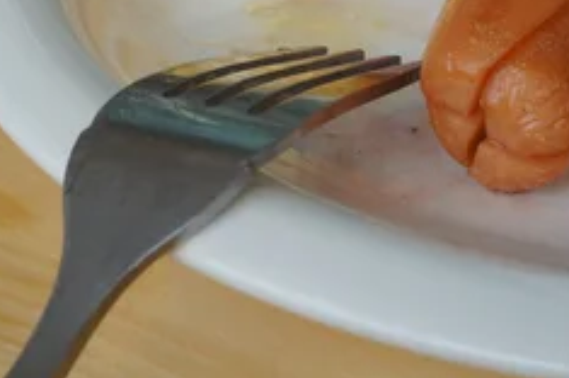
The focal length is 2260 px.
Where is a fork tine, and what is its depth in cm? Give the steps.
Location: (236, 69)
Edges: (163, 90), (323, 47)
Apparent size = sqrt((323 - 163)**2 + (90 - 47)**2) = 166 px
Real size ~ 2.8 cm
Distance = focal length * real size / apparent size = 2260 * 2.8 / 166 = 38.1 cm
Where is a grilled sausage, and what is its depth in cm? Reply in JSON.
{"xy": [531, 47], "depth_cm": 37.4}
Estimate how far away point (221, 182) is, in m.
0.34
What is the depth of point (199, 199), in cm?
33.8
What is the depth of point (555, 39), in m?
0.38
